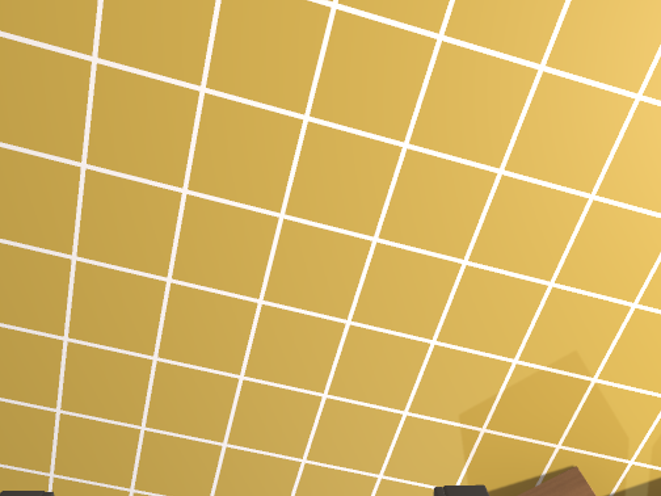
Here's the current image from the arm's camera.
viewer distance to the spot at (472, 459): 236 millimetres
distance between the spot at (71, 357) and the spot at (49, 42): 118 millimetres
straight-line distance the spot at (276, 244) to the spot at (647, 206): 137 millimetres
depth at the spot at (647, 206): 199 millimetres
